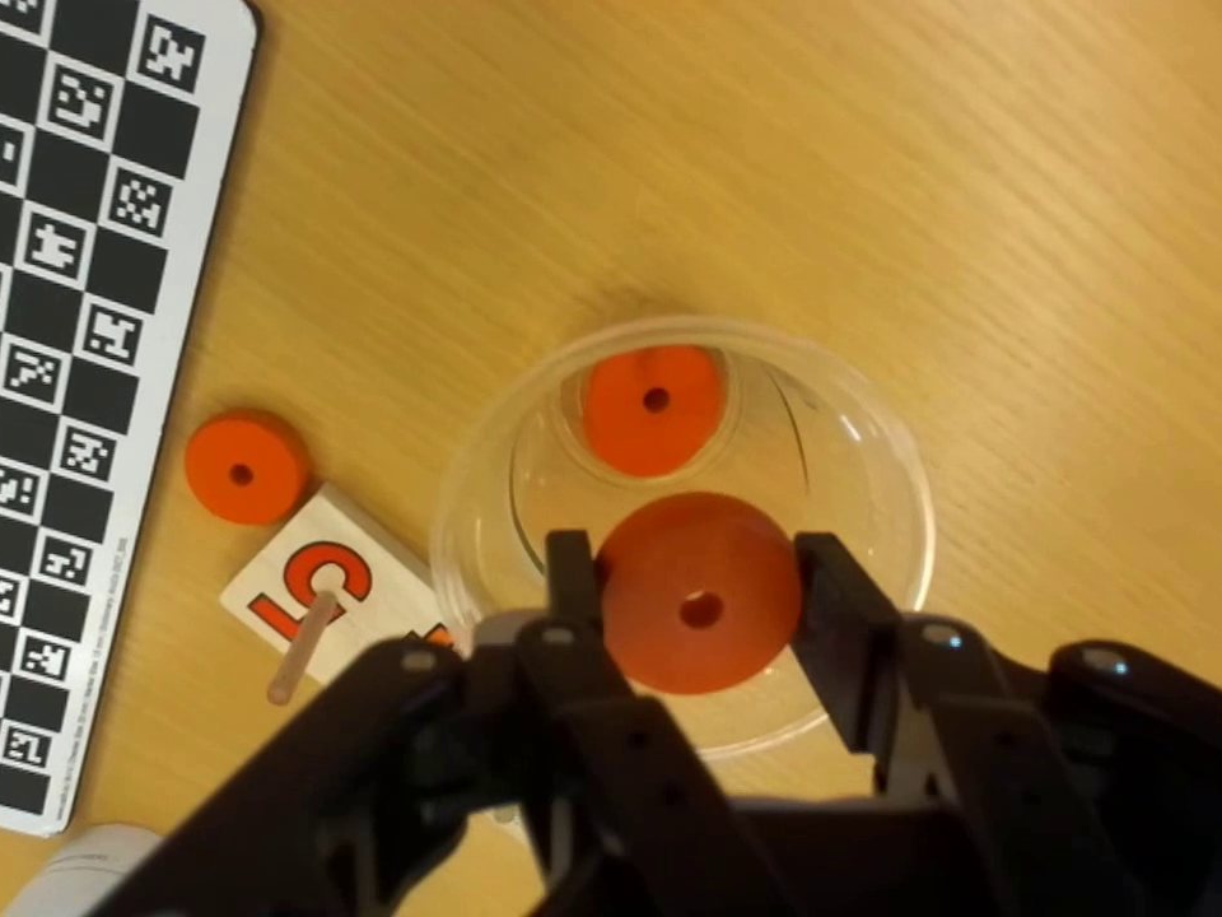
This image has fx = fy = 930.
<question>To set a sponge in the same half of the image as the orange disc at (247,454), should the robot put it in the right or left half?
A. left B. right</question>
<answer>A. left</answer>
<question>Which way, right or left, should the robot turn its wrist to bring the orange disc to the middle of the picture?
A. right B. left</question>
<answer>B. left</answer>
